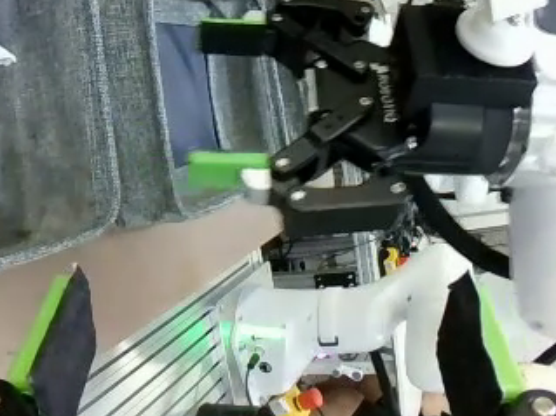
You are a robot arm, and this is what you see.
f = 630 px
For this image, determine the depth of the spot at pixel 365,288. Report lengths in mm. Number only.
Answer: 1038
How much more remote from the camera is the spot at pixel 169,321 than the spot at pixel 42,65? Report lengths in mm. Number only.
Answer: 478
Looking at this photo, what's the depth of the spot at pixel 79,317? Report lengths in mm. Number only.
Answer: 132
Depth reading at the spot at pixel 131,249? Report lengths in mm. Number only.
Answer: 575
